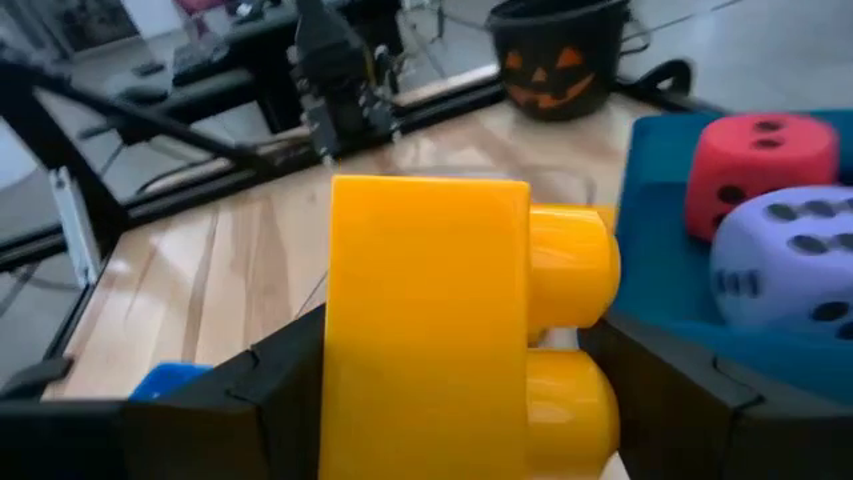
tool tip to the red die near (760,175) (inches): 11.6
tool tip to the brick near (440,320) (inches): 1.3
